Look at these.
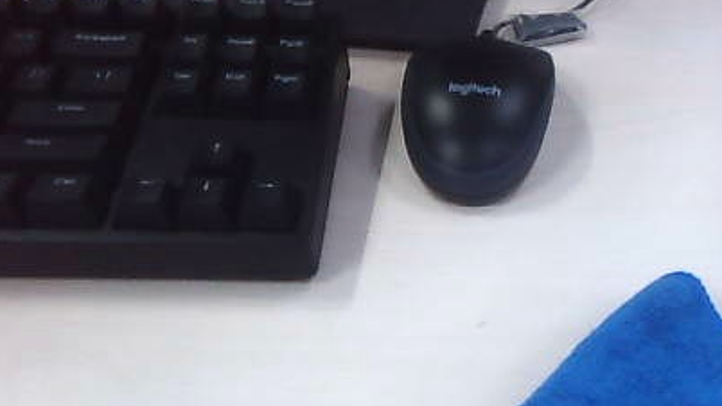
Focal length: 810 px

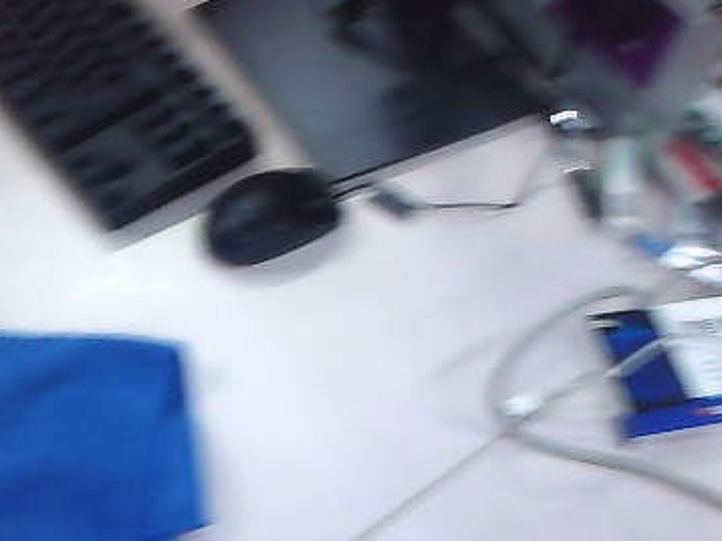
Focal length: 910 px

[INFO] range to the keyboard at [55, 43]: 70.9 centimetres
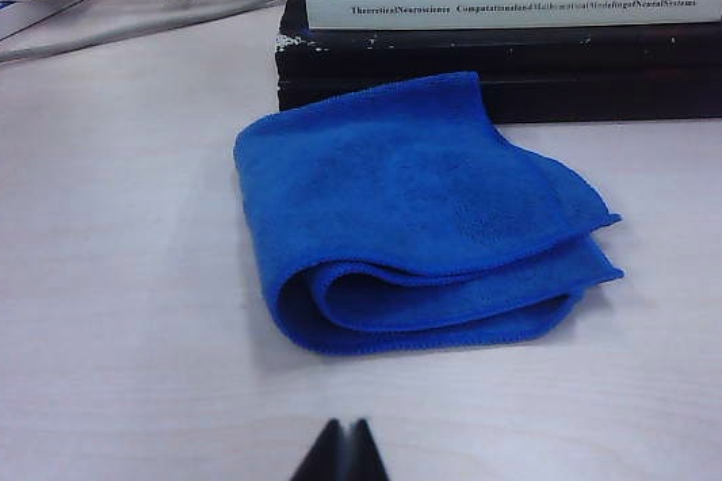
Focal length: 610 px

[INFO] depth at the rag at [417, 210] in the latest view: 29.3 centimetres
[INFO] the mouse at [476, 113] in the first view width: 5.9 centimetres
